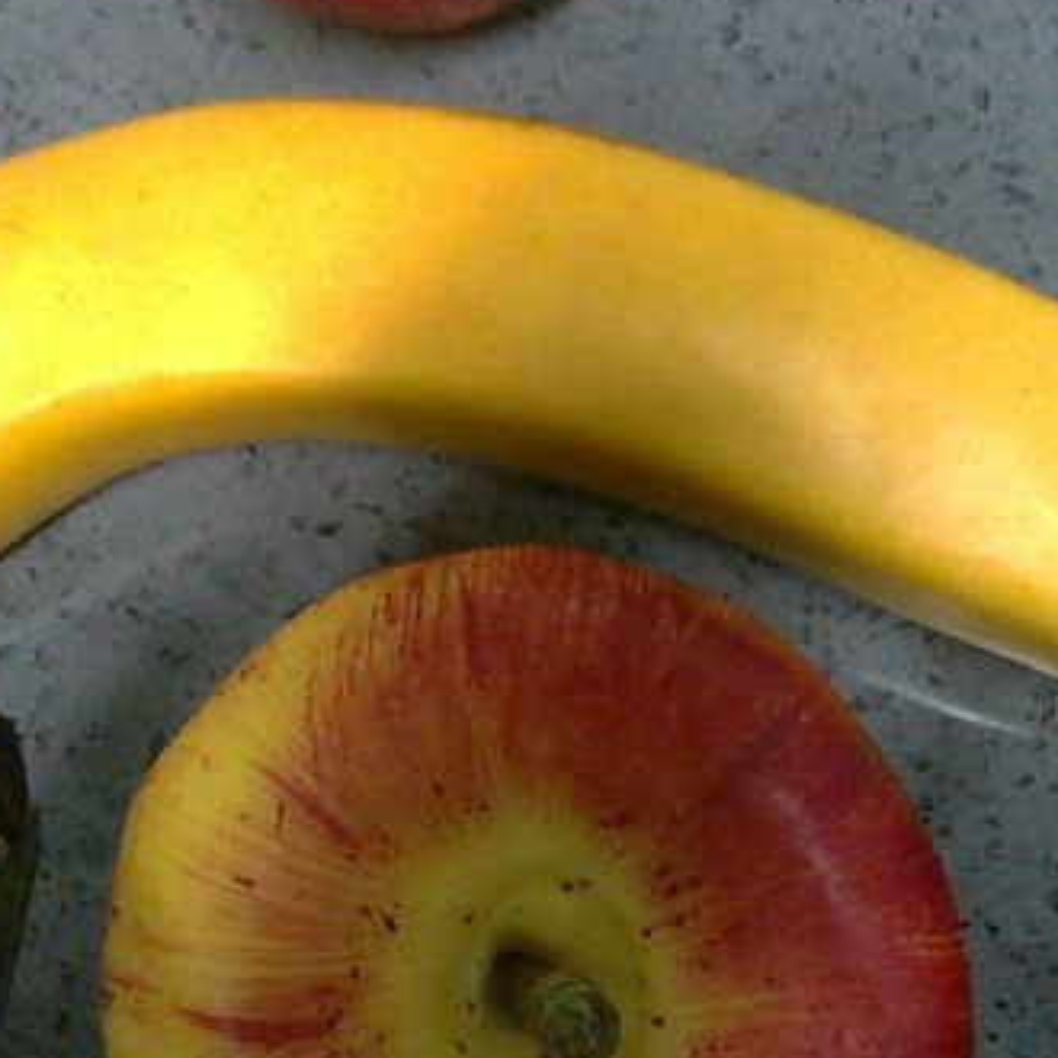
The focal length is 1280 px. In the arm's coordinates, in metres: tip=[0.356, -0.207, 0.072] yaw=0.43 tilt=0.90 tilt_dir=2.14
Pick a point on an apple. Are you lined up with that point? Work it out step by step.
Apple: at (530, 896)
Spot straight below the gripper: (530, 728)
Gap right in the picture ≈ 0.001 m
Gap up in the picture ≈ -0.012 m
Picture right, in the arm's axes = (cos(yaw), sin(yaw)) = (cos(0.43), sin(0.43)) = (0.909, 0.417)
Picture up, in the arm's axes = (-sin(yaw), cos(yaw)) = (-0.417, 0.909)
Move = gap right × picture right + gap up × picture up = 0.001 × (0.909, 0.417) + (-0.012) × (-0.417, 0.909) = (0.006, -0.010) m
New position = tip + move = (0.356, -0.207) + (0.006, -0.010) = (0.362, -0.217) m
Distance to move = √(0.006² + (-0.010)²) = 0.012 m
Lined up (within 0.02 m)? 0.012 < 0.02, so yes
